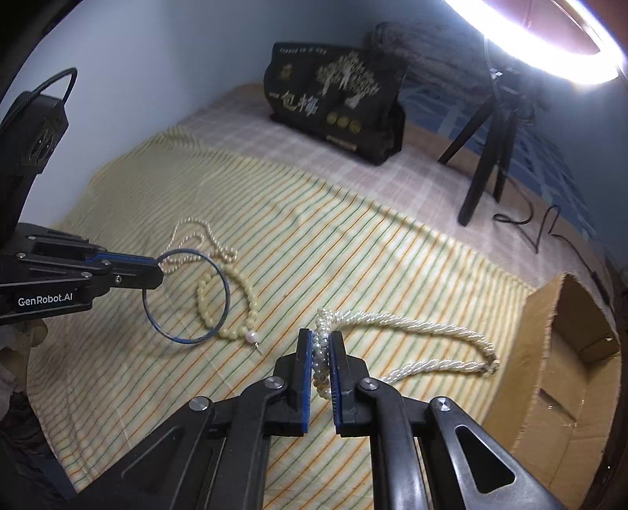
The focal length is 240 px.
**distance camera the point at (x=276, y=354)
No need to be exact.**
Around 16 cm

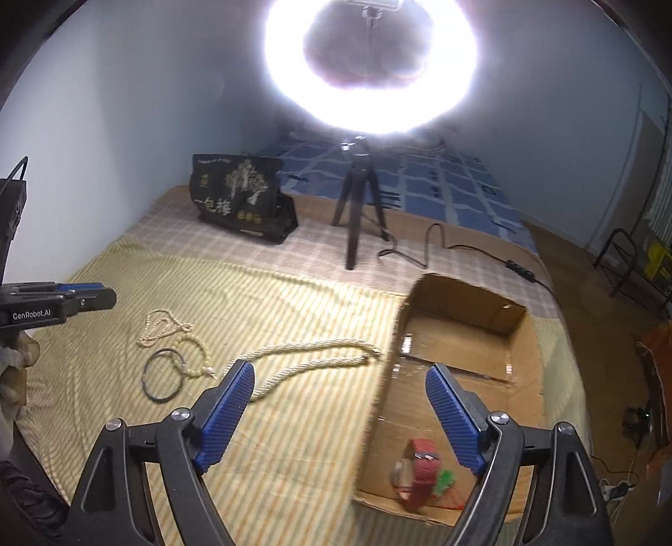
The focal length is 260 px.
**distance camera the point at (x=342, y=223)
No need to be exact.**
Around 50 cm

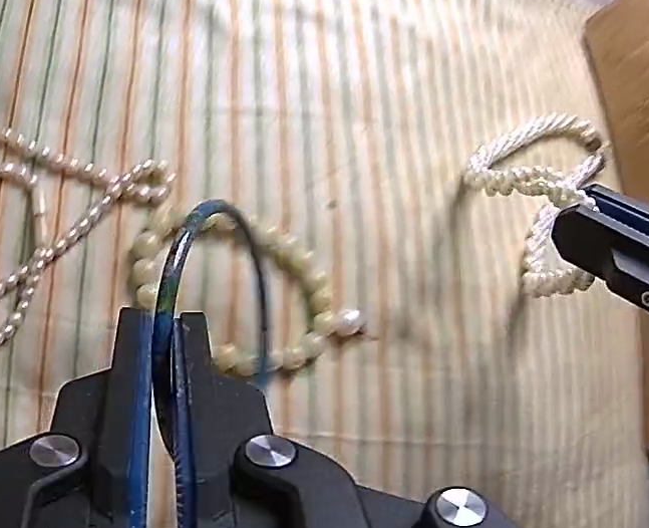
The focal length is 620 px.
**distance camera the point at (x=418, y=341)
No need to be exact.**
Around 22 cm

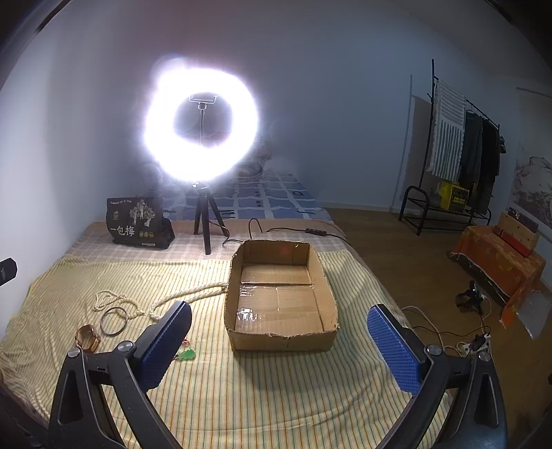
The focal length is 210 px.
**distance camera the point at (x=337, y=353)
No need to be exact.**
Around 30 cm

